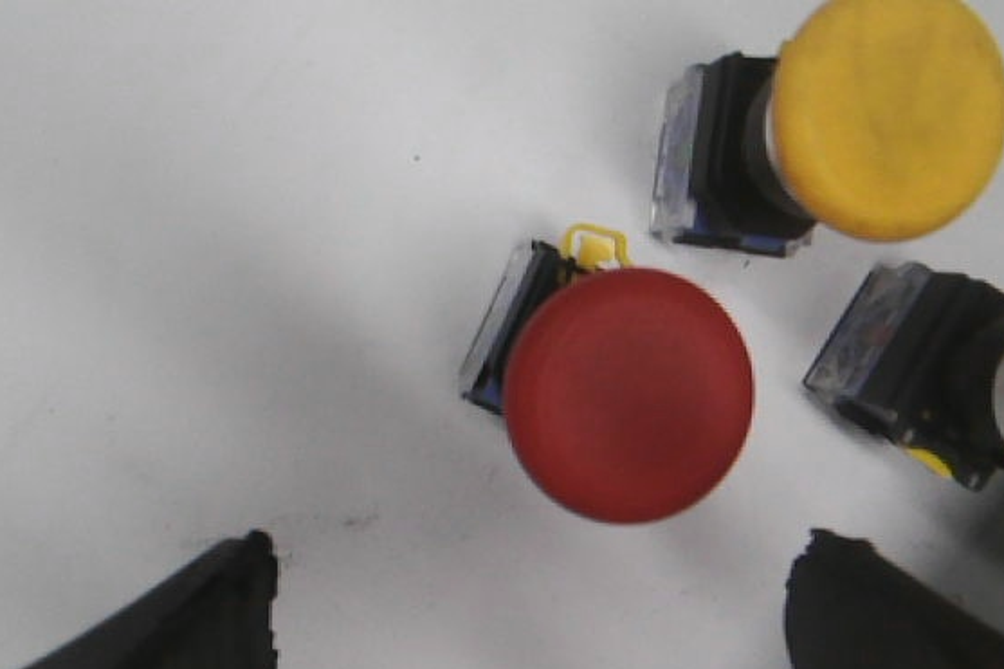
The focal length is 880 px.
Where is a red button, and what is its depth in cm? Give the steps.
Location: (628, 421)
Edges: (629, 269), (629, 523)
Size in pixels = 523 - 269 = 254 px
Real size ≈ 3.8 cm
Distance from the camera = focal length * real size / size in pixels = 880 * 3.8 / 254 = 13.2 cm
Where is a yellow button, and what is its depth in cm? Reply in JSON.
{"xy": [889, 112], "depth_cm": 13.4}
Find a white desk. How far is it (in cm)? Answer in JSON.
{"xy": [233, 271], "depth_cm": 19.0}
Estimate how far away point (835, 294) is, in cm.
21.8
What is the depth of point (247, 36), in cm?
18.6
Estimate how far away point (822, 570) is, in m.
0.110
